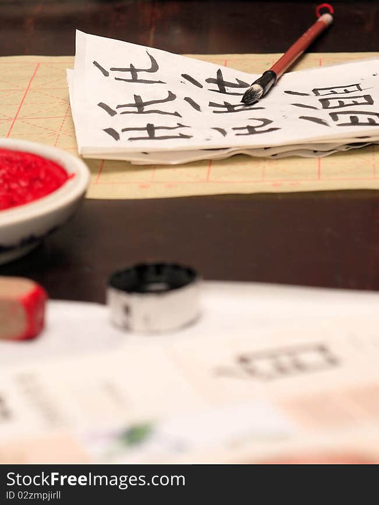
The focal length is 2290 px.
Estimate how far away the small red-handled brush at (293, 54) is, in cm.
171.3
